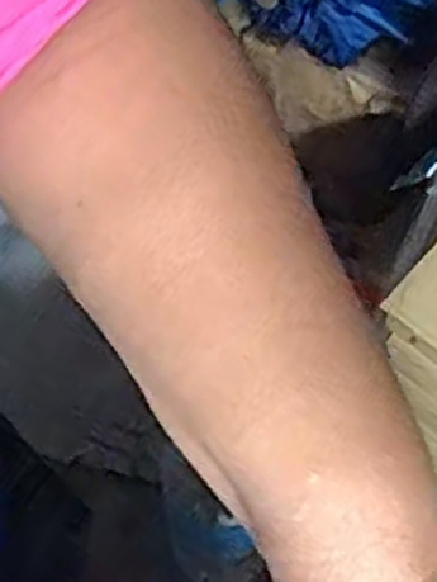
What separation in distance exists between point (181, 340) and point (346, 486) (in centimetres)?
5.5

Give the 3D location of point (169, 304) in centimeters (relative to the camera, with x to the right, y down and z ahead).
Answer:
(-1.3, 0.3, 25.3)

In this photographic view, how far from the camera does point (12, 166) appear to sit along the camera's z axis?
281 millimetres

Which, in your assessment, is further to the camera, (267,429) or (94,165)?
(94,165)

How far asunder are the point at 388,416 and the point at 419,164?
0.178m

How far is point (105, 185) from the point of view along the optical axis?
0.261 meters

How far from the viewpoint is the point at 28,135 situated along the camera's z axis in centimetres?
27.3

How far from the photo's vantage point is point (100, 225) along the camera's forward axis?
263 mm

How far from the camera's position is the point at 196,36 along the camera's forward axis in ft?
0.913

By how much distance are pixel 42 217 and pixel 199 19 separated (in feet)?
0.246

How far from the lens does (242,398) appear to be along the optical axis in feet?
0.795

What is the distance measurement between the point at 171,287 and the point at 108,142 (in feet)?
0.149

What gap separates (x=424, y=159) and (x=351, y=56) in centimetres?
12.3

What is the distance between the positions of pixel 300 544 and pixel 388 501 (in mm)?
23

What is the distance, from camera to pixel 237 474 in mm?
250

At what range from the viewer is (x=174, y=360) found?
0.835ft

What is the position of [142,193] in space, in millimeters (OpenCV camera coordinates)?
(-20, -26, 258)

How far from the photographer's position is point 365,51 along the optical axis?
1.597 feet

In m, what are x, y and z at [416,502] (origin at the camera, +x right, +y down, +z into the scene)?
(0.048, 0.050, 0.236)
